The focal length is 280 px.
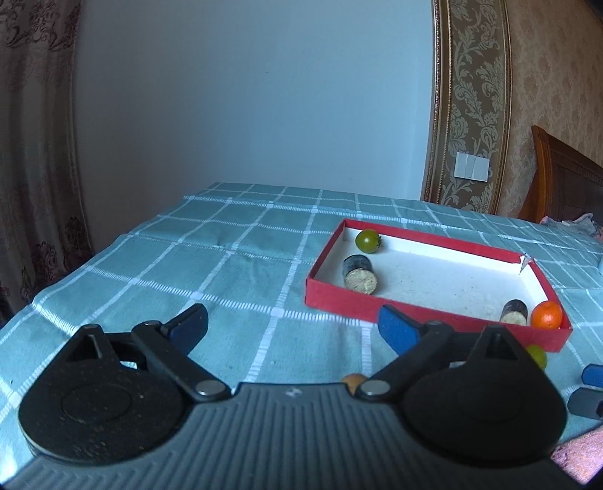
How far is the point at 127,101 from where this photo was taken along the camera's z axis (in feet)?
2.42

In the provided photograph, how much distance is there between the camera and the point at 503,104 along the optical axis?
30.22 inches

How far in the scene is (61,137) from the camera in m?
0.68

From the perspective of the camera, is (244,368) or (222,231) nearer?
(244,368)

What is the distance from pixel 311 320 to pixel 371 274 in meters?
0.09

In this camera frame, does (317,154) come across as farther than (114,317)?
Yes

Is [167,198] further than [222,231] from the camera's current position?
Yes

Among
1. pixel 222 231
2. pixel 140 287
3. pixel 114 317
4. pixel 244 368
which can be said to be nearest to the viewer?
pixel 244 368

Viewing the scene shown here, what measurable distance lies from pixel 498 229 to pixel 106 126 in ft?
3.98

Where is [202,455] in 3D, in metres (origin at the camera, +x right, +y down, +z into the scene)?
(-0.017, 0.040, 0.039)

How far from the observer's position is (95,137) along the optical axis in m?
0.76

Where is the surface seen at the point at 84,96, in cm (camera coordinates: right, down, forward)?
(-72.8, -49.8, 68.5)

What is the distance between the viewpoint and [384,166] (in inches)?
35.25

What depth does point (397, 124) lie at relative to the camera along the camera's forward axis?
83.6 centimetres

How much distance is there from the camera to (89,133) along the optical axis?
74.6 cm

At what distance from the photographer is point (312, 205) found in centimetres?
57.2

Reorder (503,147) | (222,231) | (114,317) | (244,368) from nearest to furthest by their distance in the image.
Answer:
(244,368), (114,317), (222,231), (503,147)

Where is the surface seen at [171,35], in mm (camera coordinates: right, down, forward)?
(-396, -664, 672)

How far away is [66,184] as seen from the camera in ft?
2.46

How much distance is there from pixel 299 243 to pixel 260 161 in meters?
0.53

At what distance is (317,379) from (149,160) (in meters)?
0.89

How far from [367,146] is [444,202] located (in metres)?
0.35

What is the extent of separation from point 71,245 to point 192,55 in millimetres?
810
